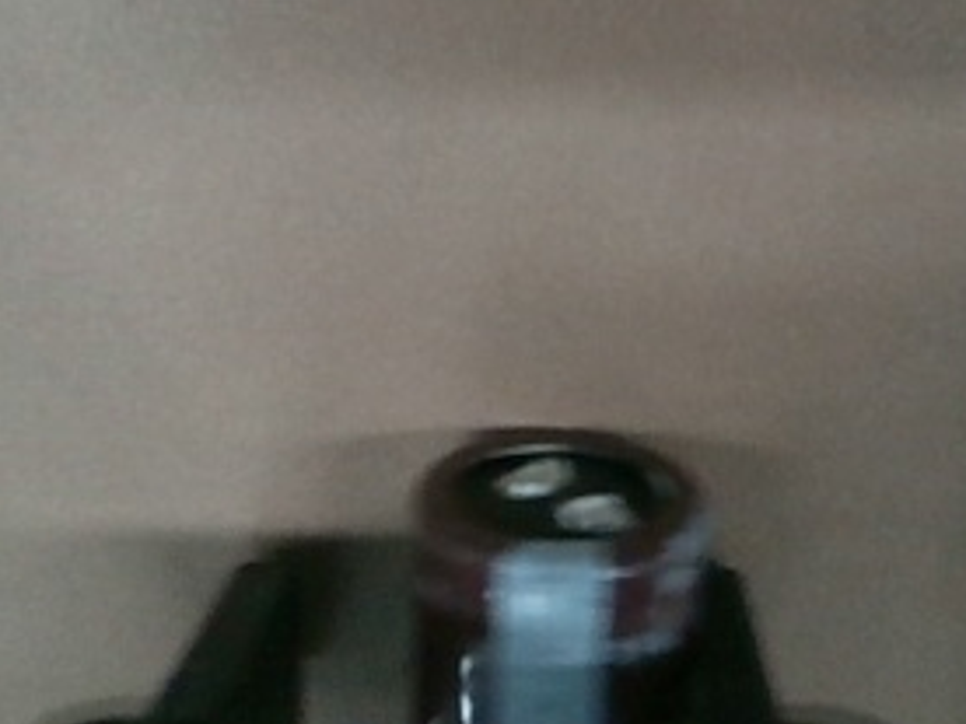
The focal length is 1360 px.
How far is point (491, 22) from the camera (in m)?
0.14
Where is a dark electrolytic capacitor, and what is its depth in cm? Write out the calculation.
Location: (561, 536)
Edge pixels: (418, 713), (677, 717)
Size in the image = sqrt((677 - 418)**2 + (717 - 713)**2) = 259 px
Physical size ~ 2.5 cm
Depth = focal length * physical size / size in the image = 1360 * 2.5 / 259 = 13.1 cm
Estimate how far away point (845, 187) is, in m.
0.14
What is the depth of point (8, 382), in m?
0.15
